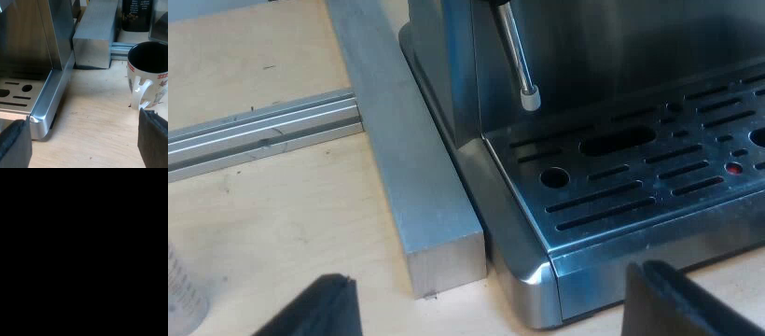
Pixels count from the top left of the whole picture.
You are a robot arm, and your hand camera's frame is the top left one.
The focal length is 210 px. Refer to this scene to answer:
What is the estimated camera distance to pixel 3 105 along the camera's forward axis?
0.364m

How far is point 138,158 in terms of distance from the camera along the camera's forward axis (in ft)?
1.096

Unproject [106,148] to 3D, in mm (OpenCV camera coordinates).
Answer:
(38, 106, 350)

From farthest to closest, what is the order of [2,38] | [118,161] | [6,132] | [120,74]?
[120,74] > [2,38] > [118,161] > [6,132]

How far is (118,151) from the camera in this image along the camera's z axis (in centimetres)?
34.6

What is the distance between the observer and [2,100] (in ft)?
1.223

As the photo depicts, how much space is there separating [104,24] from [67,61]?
0.116m

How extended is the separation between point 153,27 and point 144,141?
469 mm

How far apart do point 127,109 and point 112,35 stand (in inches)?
6.70

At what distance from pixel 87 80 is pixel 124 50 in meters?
0.107

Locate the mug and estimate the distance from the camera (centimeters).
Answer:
(161,87), 34.6 centimeters

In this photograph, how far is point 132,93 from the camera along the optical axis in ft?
1.125

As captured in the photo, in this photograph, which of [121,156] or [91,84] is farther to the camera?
[91,84]

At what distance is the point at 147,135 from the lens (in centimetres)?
10.2

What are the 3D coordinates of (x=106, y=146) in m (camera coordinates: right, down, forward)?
(0.038, 0.103, 0.354)

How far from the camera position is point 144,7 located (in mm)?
524

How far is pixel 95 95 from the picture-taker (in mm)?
436

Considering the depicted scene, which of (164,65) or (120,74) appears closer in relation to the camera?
(164,65)
